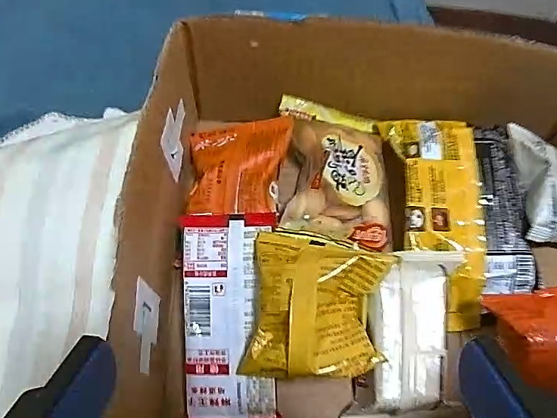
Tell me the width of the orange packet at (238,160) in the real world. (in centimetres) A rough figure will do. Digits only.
6
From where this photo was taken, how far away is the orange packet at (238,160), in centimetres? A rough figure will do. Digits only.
32
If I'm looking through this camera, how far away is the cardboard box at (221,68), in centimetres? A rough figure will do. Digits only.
31
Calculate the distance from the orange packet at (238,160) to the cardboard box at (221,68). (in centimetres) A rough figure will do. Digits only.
7
